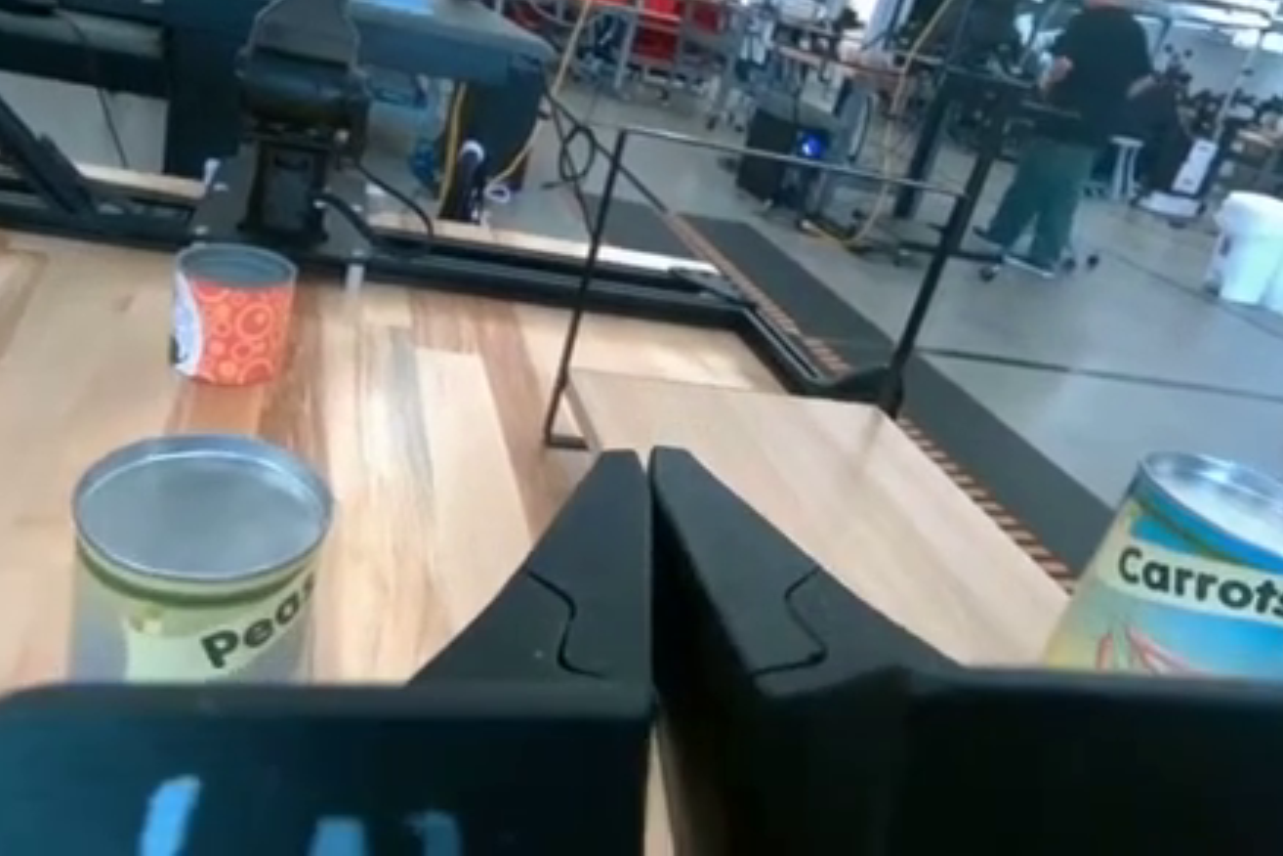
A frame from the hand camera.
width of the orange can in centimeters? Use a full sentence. The orange can is approximately 6.3 cm in width.
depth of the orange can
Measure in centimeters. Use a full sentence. Measured from the camera, the orange can is 50.6 cm away.
